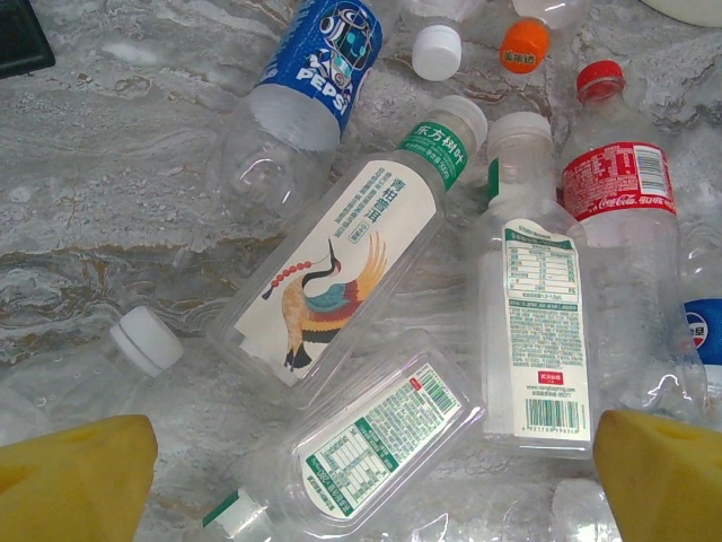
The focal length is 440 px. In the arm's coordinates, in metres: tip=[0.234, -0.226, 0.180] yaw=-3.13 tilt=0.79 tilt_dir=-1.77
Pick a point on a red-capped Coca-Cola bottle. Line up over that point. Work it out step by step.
Red-capped Coca-Cola bottle: pixel (617, 183)
Spot straight below the gripper: (321, 429)
Gap right in the image ≈ 0.173 m
Gap up in the image ≈ 0.137 m
Image right, in the arm's axes = (cos(yaw), sin(yaw)) = (cos(-3.13), sin(-3.13)) = (-1.000, -0.012)
Image up, in the arm's axes = (-sin(yaw), cos(yaw)) = (0.012, -1.000)
Move = gap right · image right + gap up · image up = 0.173 · (-1.000, -0.012) + 0.137 · (0.012, -1.000) = (-0.171, -0.139) m
New position = tip + move = (0.234, -0.226) + (-0.171, -0.139) = (0.063, -0.365) m
Length of the move = √((-0.171)² + (-0.139)²) = 0.220 m
Lined up already (within 0.02 m)? 0.220 ≥ 0.02, so no
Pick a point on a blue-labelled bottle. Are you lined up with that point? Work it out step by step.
Blue-labelled bottle: pixel (269, 164)
Spot straight below the gripper: (321, 429)
Gap right in the image ≈ -0.032 m
Gap up in the image ≈ 0.125 m
Image right, in the arm's axes = (cos(yaw), sin(yaw)) = (cos(-3.13), sin(-3.13)) = (-1.000, -0.012)
Image up, in the arm's axes = (-sin(yaw), cos(yaw)) = (0.012, -1.000)
Move = gap right · image right + gap up · image up = -0.032 · (-1.000, -0.012) + 0.125 · (0.012, -1.000) = (0.034, -0.125) m
New position = tip + move = (0.234, -0.226) + (0.034, -0.125) = (0.268, -0.351) m
Length of the move = √(0.034² + (-0.125)²) = 0.130 m
Lined up (within 0.02 m)? 0.130 ≥ 0.02, so no
